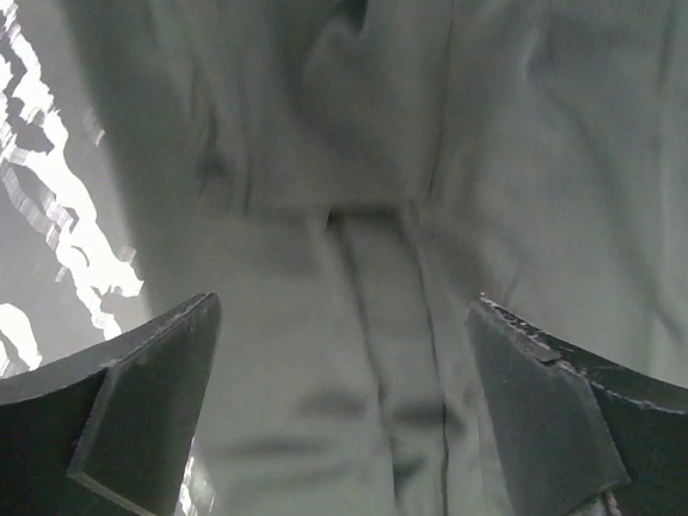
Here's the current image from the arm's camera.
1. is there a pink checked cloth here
nope
2. Please tell me the depth of the point at [238, 509] as seen from the camera.
approx. 9.7 inches
3. Please estimate how far the cloth near [361, 176] lies from the point at [239, 54].
approx. 2.4 inches
4. Need the farther of the point at [118, 341] and the point at [314, 293] from the camera.
the point at [314, 293]
